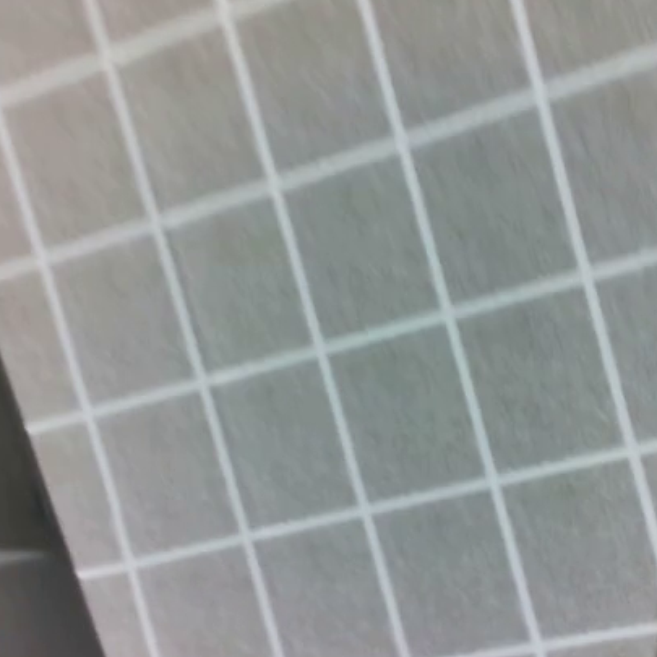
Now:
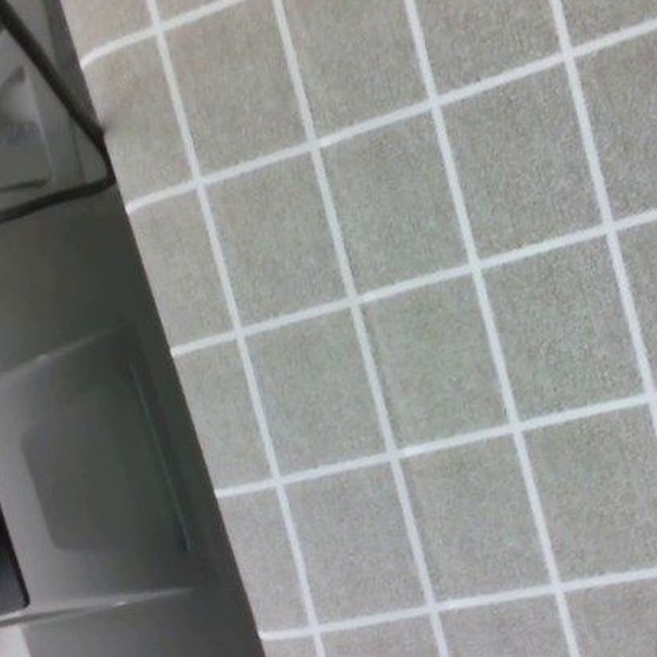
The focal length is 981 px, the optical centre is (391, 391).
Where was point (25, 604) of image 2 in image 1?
out of view
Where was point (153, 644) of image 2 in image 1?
[7, 606]
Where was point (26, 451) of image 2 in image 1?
out of view
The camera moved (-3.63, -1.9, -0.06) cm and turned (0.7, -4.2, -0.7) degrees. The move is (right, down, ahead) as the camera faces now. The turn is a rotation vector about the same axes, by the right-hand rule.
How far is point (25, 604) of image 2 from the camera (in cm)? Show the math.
Same point in image 1: out of view, so can't triangulate
Depth: about 34.8 cm
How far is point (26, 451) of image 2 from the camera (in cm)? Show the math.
Same point in image 1: out of view, so can't triangulate
Depth: about 38.3 cm
